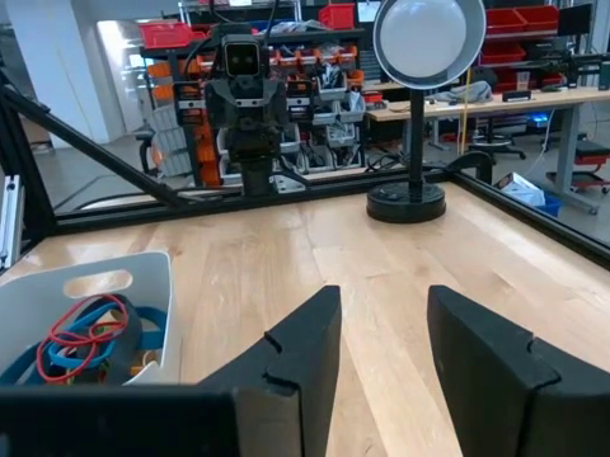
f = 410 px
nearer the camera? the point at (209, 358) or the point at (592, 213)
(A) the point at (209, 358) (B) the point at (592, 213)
A
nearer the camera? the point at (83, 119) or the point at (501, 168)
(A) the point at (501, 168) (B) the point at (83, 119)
A
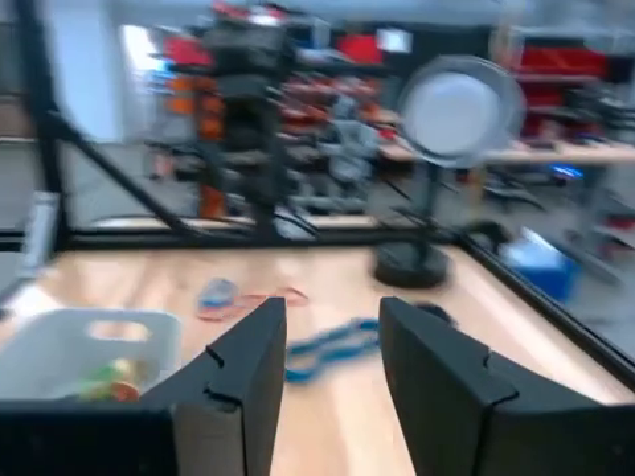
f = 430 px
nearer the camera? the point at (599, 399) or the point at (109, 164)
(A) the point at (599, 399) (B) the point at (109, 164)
A
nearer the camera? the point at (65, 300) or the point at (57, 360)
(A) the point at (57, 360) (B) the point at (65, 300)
A
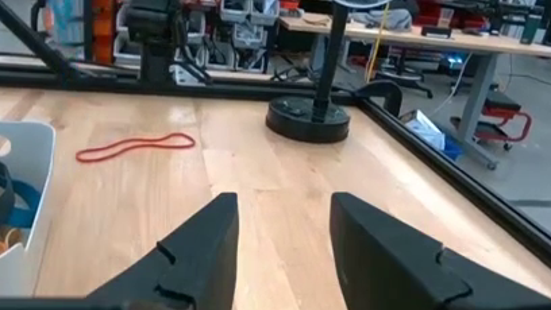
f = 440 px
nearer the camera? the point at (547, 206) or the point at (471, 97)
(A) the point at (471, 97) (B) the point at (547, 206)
B
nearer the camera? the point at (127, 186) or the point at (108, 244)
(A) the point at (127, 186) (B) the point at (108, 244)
B
